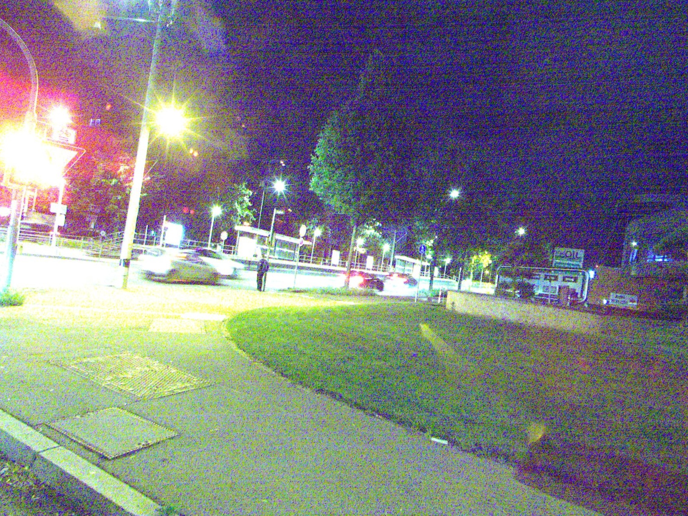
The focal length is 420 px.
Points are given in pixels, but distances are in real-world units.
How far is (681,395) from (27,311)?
10178 mm

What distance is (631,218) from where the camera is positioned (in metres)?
56.3

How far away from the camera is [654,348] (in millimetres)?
6709

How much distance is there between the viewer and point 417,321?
7.37 m

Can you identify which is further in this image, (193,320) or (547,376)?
(193,320)

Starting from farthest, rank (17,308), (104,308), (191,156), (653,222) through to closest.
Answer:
(191,156) → (653,222) → (104,308) → (17,308)

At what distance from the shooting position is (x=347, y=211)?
24.4 metres

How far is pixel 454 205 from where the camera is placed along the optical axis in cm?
3456

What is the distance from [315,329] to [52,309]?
17.9 ft

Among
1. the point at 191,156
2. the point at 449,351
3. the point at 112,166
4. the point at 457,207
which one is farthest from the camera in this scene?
the point at 191,156

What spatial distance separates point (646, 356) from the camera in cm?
612

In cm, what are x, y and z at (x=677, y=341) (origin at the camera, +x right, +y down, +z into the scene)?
(656, 158, 836)

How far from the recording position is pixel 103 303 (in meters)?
9.74

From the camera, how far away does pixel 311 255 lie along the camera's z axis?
74516 millimetres

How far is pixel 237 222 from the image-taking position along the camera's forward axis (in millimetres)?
55919

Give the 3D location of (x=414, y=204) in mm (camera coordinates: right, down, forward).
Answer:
(4103, -2999, 24958)

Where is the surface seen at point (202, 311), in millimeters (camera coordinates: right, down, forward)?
(-3393, 1229, 10120)

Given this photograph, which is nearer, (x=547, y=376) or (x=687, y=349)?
(x=547, y=376)

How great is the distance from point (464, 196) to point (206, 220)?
34.4m

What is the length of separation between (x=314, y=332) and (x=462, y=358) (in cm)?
256

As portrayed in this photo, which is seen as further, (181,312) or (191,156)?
(191,156)

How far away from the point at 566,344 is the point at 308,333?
400 centimetres

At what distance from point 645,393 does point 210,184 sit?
2276 inches
